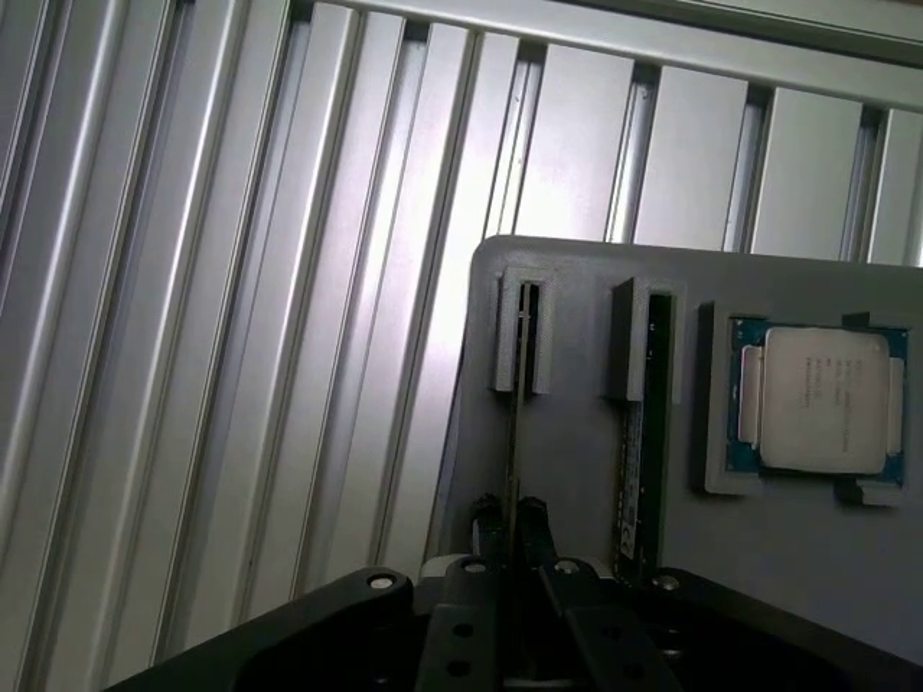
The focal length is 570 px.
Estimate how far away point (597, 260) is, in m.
0.18
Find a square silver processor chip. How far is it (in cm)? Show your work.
Position in the image: (825, 375)
Endpoints: (821, 472), (829, 330)
Apparent size = sqrt((829 - 821)^2 + (472 - 330)^2) = 142 px
Physical size: about 4.3 cm
Distance = focal length * physical size / apparent size = 570 * 4.3 / 142 = 17.3 cm
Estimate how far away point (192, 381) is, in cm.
18.4
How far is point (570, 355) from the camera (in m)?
0.18
